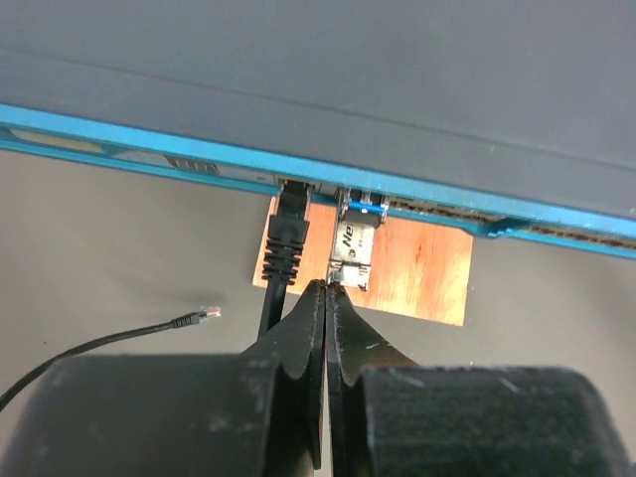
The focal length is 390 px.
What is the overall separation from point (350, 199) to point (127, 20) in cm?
8.1

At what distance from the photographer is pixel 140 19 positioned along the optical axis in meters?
0.109

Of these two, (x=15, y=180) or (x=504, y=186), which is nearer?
(x=504, y=186)

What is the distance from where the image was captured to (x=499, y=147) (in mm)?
116

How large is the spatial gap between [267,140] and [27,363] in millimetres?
381

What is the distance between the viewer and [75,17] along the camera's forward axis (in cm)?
10.7

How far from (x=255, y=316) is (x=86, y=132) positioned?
302mm

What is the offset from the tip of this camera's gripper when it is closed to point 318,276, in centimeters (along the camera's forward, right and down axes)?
(24.6, -0.6, 1.9)

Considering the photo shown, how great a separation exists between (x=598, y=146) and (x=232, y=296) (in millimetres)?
332

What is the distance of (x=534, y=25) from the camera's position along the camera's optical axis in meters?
0.122

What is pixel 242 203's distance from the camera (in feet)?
1.327

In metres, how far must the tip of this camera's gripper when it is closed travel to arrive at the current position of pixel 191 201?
0.289

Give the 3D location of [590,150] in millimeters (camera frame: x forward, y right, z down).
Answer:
(119, 83, -27)

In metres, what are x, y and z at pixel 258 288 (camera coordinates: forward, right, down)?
(0.392, -0.065, 0.050)

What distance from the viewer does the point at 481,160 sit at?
11.4 cm

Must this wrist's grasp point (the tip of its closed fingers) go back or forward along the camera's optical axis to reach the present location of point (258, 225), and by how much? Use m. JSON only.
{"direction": "forward", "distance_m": 0.254}

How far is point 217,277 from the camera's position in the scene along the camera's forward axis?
1.274 ft

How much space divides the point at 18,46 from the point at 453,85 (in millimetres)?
123

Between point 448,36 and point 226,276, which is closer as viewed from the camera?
point 448,36

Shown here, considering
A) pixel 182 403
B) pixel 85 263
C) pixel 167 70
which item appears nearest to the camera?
pixel 182 403

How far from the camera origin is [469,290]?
424 millimetres

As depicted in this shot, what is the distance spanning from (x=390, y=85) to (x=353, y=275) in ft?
0.198

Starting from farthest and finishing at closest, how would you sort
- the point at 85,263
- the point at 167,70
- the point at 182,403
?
1. the point at 85,263
2. the point at 167,70
3. the point at 182,403

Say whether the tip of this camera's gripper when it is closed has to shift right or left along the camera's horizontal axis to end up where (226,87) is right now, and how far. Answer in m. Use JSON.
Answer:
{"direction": "left", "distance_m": 0.028}

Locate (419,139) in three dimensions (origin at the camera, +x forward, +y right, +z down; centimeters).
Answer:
(11.3, 2.8, -2.9)

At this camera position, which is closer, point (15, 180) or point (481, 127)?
point (481, 127)

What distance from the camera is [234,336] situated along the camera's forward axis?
1.251 ft
